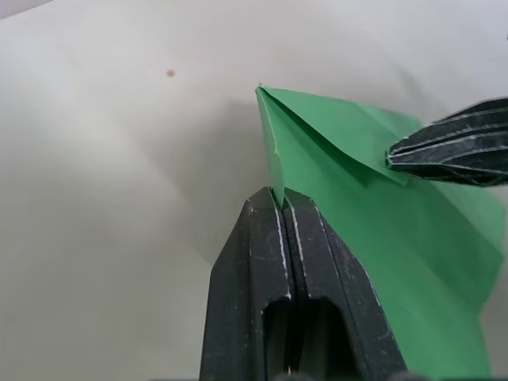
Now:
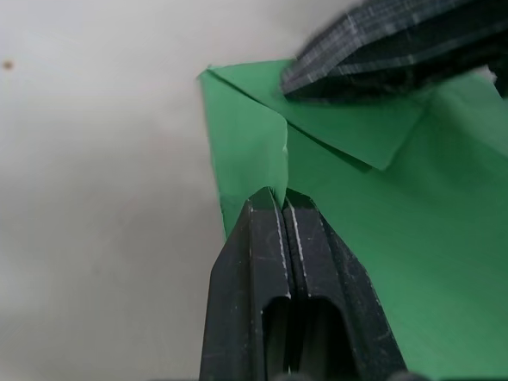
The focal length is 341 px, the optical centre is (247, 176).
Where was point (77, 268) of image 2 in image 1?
[202, 233]
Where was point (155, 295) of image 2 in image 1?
hidden
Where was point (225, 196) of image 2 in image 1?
hidden
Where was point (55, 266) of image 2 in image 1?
[186, 228]
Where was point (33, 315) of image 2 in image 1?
[167, 257]
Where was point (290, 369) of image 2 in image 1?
on the gripper
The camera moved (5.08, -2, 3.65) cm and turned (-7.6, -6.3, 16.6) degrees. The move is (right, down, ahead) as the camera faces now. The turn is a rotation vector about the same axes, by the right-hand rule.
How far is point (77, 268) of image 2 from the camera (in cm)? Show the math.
In image 1: (202, 233)
Lens distortion: small
Corrected for the turn = (202, 233) rotated by (7.6, 6.3, -16.6) degrees = (251, 192)
Parallax in x = 251 − 77 = 174 px
Pixels from centre = 251 − 247 = 4 px
Depth = (focal length × move right − pixels from centre × move ahead) / parallax = (341 × 5.08 − 4 × 3.65) / 174 = (1732.28 − 14.6) / 174 = 1717.68 / 174 = 9.9 cm
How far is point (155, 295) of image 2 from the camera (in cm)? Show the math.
In image 1: hidden, so can't triangulate
Depth by eye ≈ 9.6 cm
